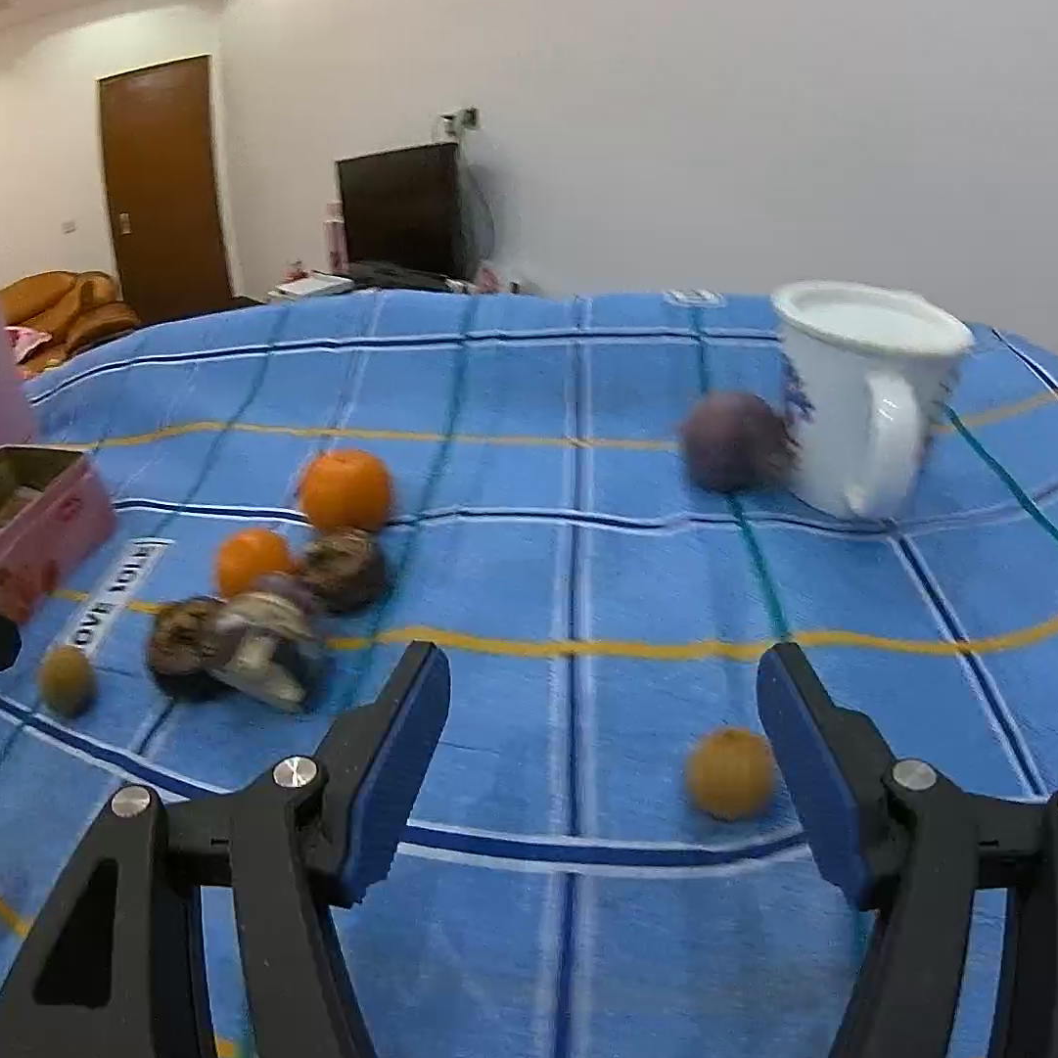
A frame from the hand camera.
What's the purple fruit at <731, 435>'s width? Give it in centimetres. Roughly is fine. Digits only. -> 5
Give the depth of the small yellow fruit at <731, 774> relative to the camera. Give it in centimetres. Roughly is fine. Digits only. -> 15
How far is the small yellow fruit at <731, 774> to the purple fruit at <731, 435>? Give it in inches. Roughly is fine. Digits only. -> 7
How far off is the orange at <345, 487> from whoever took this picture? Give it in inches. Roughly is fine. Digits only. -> 10
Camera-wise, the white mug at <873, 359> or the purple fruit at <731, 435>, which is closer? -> white mug
